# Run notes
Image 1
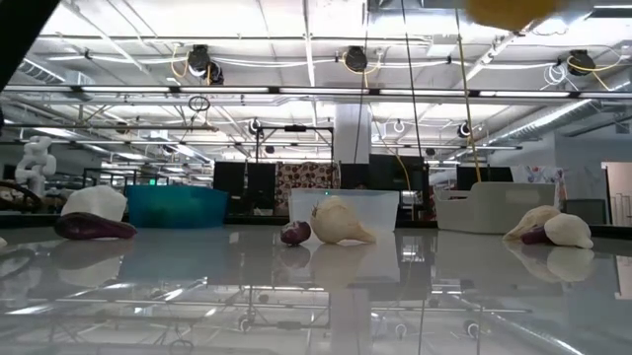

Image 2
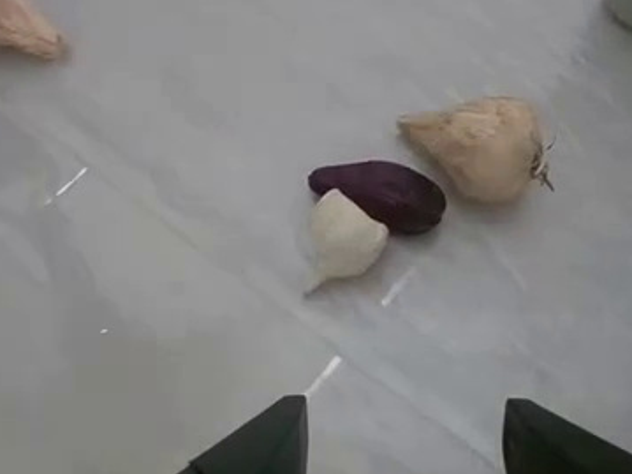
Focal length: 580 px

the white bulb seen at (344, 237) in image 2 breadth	0.029 meters.
